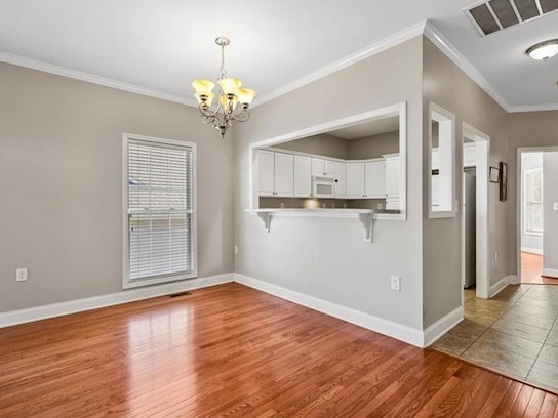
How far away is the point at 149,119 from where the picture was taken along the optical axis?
4.08 metres

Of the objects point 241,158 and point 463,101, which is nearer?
point 463,101

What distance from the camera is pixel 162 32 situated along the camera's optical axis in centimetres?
274

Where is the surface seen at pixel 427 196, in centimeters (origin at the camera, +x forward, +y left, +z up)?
(277, -136, 12)

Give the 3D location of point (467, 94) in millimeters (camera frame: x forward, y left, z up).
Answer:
(3511, -2180, 1328)

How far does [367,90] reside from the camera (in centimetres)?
311

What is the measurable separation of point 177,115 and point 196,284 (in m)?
2.57

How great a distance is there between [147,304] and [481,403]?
11.6 feet

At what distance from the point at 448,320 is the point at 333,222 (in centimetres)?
152

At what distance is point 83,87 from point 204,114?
1967 mm

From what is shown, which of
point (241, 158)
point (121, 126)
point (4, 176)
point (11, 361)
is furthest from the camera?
point (241, 158)

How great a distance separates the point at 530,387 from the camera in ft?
7.04

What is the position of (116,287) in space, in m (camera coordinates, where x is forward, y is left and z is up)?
(3.82, 2.13, -1.02)

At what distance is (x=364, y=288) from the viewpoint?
3161 mm

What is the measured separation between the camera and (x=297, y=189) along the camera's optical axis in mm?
5378

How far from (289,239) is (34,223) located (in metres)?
3.01

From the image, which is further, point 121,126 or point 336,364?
point 121,126

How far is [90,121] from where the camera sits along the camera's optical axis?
3610 millimetres

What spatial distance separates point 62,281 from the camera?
11.2 ft

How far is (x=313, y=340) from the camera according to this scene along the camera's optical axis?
2834 mm

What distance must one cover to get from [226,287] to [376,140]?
167 inches

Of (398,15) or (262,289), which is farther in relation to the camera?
(262,289)

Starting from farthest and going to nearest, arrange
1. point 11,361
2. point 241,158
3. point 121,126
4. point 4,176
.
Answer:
point 241,158
point 121,126
point 4,176
point 11,361
